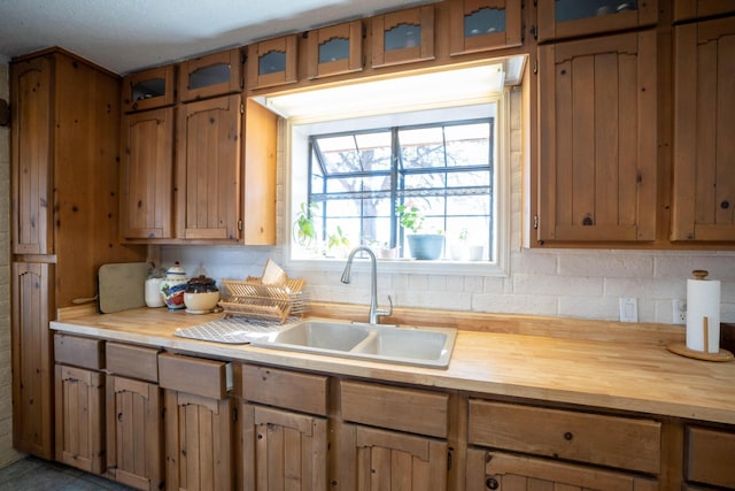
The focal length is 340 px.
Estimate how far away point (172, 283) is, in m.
2.158
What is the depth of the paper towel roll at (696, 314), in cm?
128.1
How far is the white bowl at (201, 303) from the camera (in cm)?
205.5
